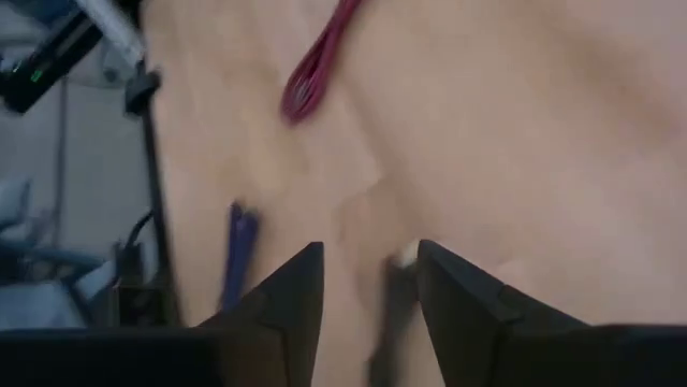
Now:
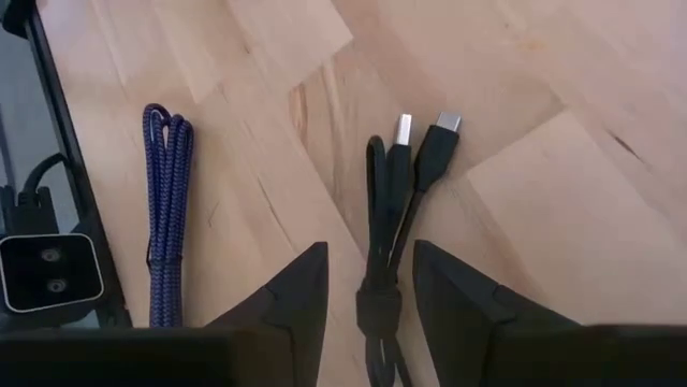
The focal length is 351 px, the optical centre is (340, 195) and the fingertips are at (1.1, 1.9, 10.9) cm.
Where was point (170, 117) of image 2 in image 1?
[241, 214]
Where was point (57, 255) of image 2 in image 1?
[142, 301]
